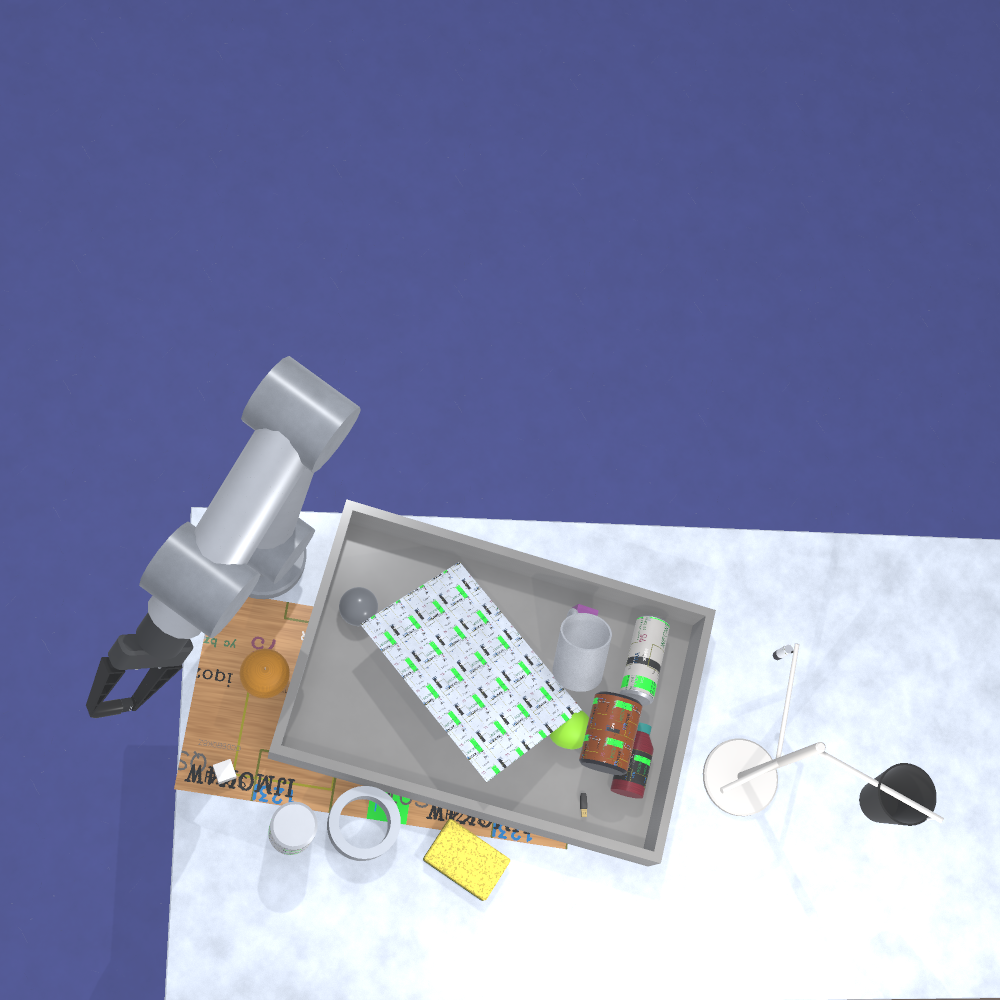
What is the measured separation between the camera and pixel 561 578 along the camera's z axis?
7.883ft

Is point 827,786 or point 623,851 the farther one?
point 827,786

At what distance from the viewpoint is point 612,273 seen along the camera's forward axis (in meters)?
3.49

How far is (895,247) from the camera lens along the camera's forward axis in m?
3.64

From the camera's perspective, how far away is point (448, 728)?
7.313 ft

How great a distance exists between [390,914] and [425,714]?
11.79 inches

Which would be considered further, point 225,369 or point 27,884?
point 225,369

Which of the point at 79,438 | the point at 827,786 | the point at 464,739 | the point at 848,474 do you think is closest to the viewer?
the point at 464,739

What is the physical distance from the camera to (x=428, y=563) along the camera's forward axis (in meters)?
2.42

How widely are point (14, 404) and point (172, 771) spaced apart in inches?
32.69

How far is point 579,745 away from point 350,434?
116.7cm

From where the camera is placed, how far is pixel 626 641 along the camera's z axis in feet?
7.99

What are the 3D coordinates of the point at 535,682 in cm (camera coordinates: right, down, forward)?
(5.4, 27.7, 232.7)

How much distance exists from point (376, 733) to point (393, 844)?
0.547ft

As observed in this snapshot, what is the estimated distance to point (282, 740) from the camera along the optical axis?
2262 millimetres

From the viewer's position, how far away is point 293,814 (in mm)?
2156

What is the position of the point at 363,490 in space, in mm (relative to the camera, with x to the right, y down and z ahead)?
(-289, -20, 3246)

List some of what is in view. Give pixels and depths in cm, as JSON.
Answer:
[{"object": "can", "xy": [610, 733], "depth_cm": 226.9}]
